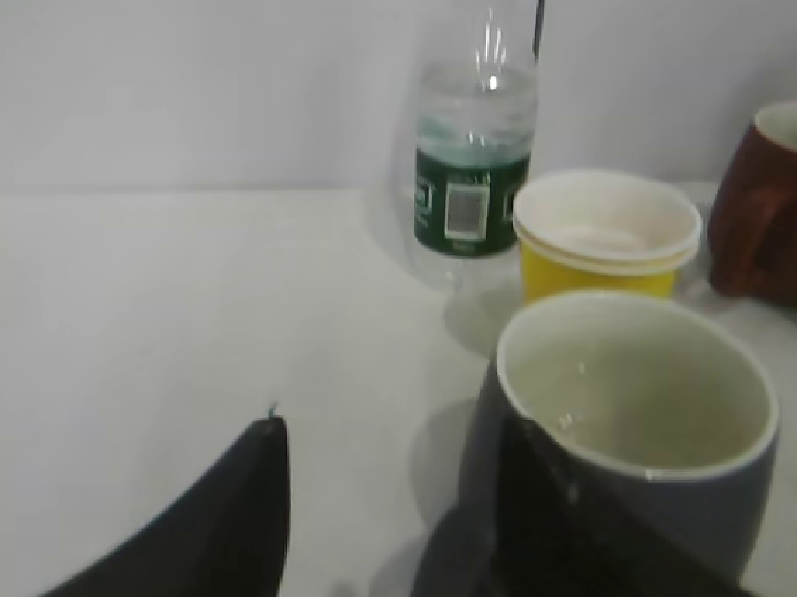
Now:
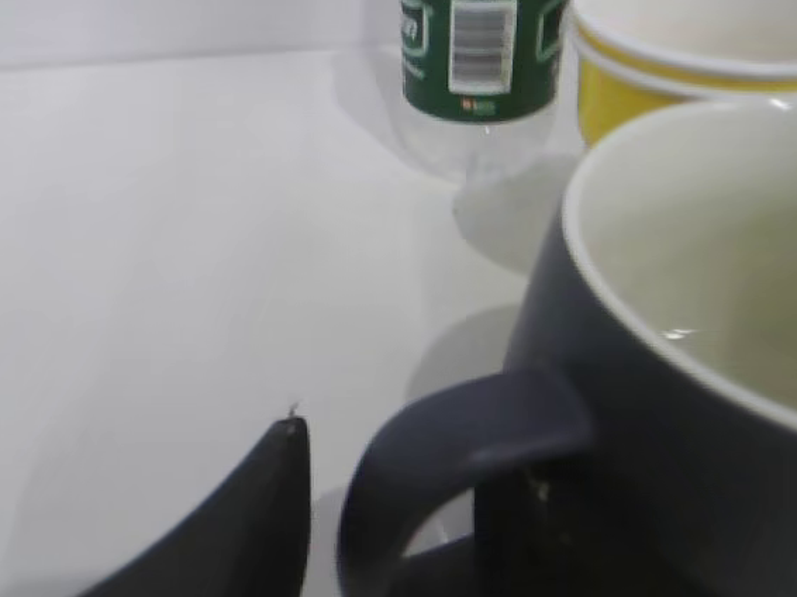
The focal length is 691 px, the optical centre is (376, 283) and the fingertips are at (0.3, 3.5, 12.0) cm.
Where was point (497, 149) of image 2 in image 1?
[476, 274]
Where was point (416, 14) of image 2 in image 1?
[424, 188]
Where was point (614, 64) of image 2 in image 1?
[533, 245]
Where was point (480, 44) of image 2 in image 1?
[465, 211]
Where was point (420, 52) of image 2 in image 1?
[426, 211]
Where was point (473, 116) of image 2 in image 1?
[460, 252]
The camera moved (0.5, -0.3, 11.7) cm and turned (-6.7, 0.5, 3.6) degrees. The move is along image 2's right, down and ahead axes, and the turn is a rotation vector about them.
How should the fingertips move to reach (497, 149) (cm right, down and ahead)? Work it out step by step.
In image 1: (476, 274)
Lens distortion: small
With the camera's turn undone = (476, 274) rotated by (6.7, -0.5, -3.6) degrees = (467, 187)
Disparity in y = 187 - 149 = 38 px
Pixels from centre = 187 - 283 = -96 px
Depth = (focal length * move down - pixels from centre * move ahead) / disparity = (691 * (-0.3) - (-96) * 11.7) / 38 = (-207.3 - (-1123.2)) / 38 = 915.9 / 38 = 24.1 cm
Right of the camera = (x - centre x) * depth / focal length = (497 - 376) * 24.1 / 691 = 4.2 cm
Down from the camera = (y - centre y) * depth / focal length = (149 - 283) * 24.1 / 691 = -4.7 cm
From the fingertips = (right, down, depth) - fingertips = (4.2, -4.7, 24.1) - (0.3, 3.5, 12.0) = (3.9, -8.2, 12.1) cm
Between the fingers? no
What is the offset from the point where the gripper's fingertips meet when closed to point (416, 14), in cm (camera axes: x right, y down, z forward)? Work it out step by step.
In image 1: (424, 188)
Lens distortion: small
With the camera's turn undone = (424, 188) rotated by (6.7, -0.5, -3.6) degrees = (410, 101)
Disparity in y = 101 - 14 = 87 px
Pixels from centre = 101 - 283 = -182 px
Depth = (focal length * move down - pixels from centre * move ahead) / disparity = (691 * (-0.3) - (-182) * 11.7) / 87 = (-207.3 - (-2129.4)) / 87 = 1922.1 / 87 = 22.1 cm
Right of the camera = (x - centre x) * depth / focal length = (416 - 376) * 22.1 / 691 = 1.3 cm
Down from the camera = (y - centre y) * depth / focal length = (14 - 283) * 22.1 / 691 = -8.6 cm
From the fingertips = (right, down, depth) - fingertips = (1.3, -8.6, 22.1) - (0.3, 3.5, 12.0) = (1.0, -12.1, 10.1) cm
Between the fingers? no
